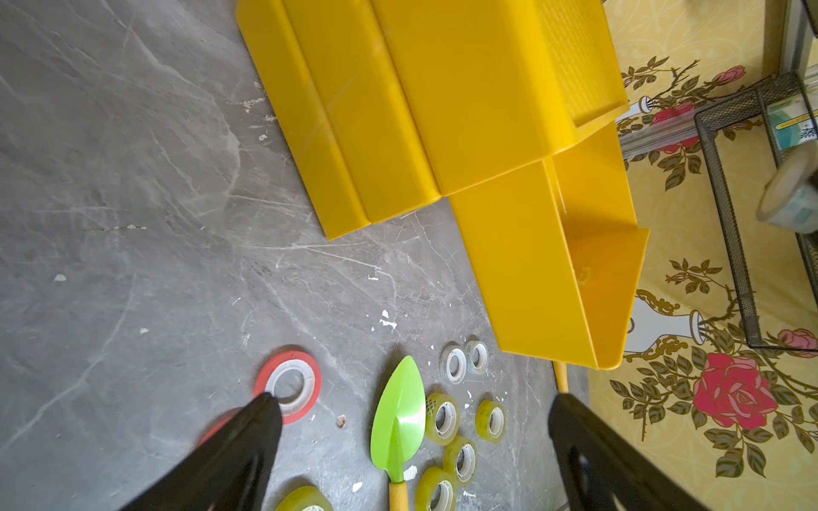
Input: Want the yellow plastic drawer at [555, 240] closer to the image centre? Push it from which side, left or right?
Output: Right.
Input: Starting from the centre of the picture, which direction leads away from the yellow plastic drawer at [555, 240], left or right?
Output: Left.
